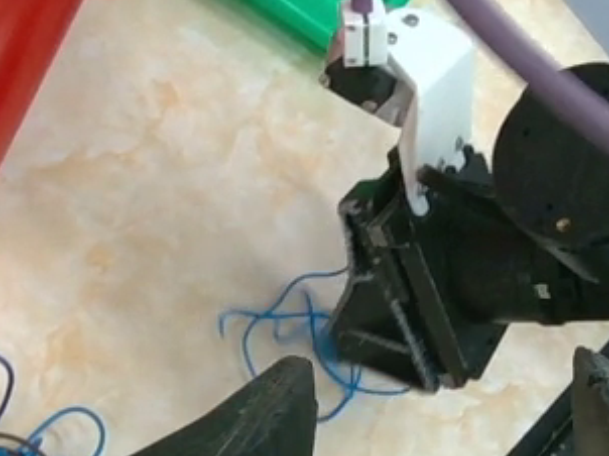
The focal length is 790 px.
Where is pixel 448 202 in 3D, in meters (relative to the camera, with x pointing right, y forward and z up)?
(0.057, 0.308, 0.010)

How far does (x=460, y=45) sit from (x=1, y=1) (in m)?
0.17

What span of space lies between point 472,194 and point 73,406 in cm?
18.4

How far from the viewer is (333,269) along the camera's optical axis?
44.8cm

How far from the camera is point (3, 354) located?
352mm

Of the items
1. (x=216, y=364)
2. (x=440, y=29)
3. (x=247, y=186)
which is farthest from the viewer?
(x=247, y=186)

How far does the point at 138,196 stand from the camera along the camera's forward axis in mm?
419

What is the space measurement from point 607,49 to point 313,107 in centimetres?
38.7

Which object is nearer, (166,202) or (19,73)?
(19,73)

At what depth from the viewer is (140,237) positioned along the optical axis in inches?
16.05

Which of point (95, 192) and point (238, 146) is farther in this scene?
point (238, 146)

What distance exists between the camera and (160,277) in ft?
1.32

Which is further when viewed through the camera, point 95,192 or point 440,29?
point 95,192

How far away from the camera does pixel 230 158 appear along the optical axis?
17.97 inches

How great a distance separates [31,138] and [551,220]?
28.1 cm

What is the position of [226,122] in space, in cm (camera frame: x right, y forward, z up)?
(-4.3, 46.9, 6.0)

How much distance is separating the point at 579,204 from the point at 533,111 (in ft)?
0.11

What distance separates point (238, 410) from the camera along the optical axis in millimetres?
113

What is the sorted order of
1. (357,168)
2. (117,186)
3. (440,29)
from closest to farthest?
(440,29) < (117,186) < (357,168)

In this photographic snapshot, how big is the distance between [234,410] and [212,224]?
319 mm

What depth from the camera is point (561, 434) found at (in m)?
0.46

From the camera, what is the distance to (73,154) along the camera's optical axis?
41.6 cm

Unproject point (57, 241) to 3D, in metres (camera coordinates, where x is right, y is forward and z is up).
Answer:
(-0.113, 0.389, -0.007)
